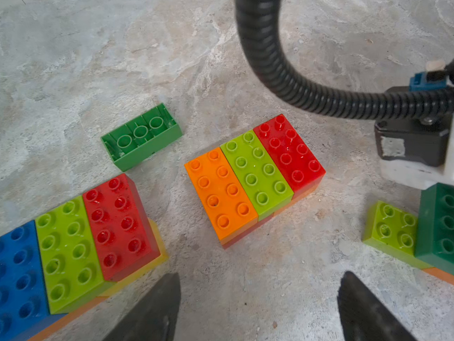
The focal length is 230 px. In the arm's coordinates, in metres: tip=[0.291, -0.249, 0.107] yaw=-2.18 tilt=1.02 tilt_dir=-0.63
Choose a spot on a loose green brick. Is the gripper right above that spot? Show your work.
Loose green brick: pixel (142, 137)
Spot straight below the gripper: (256, 289)
Error right in the image: about -0.105 m
Error up in the image: about 0.113 m
Image right, in the arm's axes = (cos(yaw), sin(yaw)) = (cos(-2.18), sin(-2.18)) = (-0.572, -0.820)
Image up, in the arm's axes = (-sin(yaw), cos(yaw)) = (0.820, -0.572)
Move = error right * image right + error up * image up = -0.105 * (-0.572, -0.820) + 0.113 * (0.820, -0.572) = (0.153, 0.021) m
Target = tip + move = (0.291, -0.249) + (0.153, 0.021) = (0.444, -0.228) m
Length of the move = sqrt(0.153^2 + 0.021^2) = 0.154 m
Lined up (within 0.02 m)? 0.154 >= 0.02, so no
